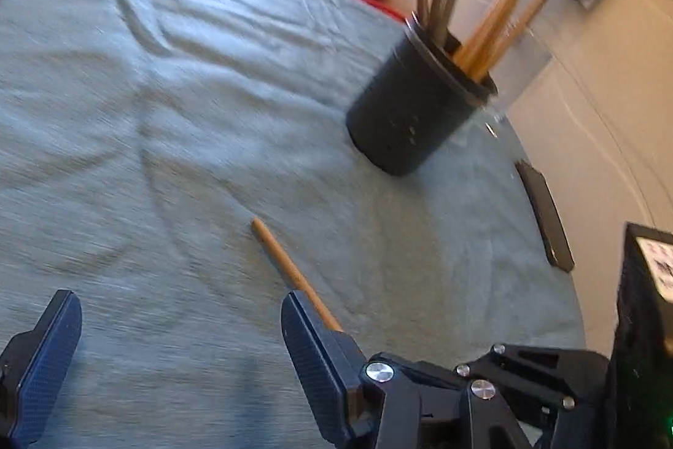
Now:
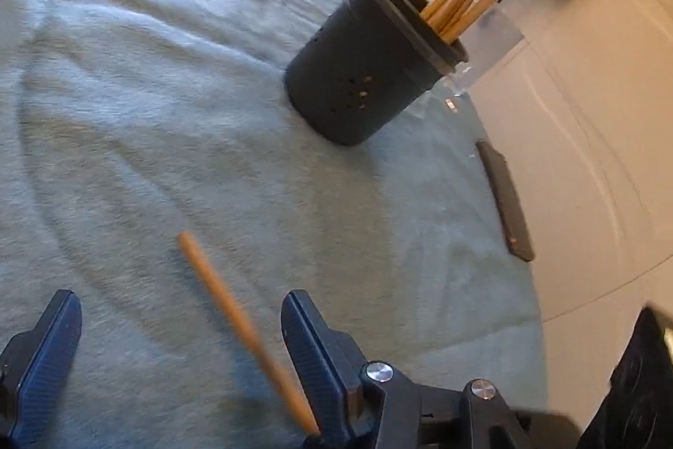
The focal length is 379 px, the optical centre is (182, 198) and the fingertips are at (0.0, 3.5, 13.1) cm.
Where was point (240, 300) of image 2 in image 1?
[324, 303]
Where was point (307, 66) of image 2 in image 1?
[364, 110]
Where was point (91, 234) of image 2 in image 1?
[210, 252]
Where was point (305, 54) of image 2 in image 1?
[361, 101]
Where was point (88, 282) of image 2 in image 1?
[211, 289]
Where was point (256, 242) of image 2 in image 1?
[334, 257]
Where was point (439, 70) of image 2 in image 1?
[473, 105]
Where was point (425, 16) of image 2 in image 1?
[458, 61]
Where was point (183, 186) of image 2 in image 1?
[275, 213]
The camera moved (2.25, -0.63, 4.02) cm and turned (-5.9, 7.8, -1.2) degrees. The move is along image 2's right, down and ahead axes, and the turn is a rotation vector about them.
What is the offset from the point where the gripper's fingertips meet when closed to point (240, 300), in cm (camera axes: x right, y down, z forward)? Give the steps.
In image 1: (324, 303)
Lens distortion: too large to triangulate
Depth by eye ≈ 15.2 cm
Right of the camera ≈ 2.4 cm
Down from the camera ≈ 4.3 cm
From the fingertips = (right, down, depth) - fingertips = (2.4, 4.3, 15.2) - (0.0, 3.5, 13.1) = (2.4, 0.8, 2.1) cm
Between the fingers? no
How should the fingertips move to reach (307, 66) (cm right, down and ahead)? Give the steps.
In image 1: (364, 110)
Lens distortion: too large to triangulate
Depth by eye ≈ 20.9 cm
Right of the camera ≈ 7.5 cm
Down from the camera ≈ -8.0 cm
From the fingertips = (right, down, depth) - fingertips = (7.5, -8.0, 20.9) - (0.0, 3.5, 13.1) = (7.5, -11.5, 7.8) cm
Between the fingers? no
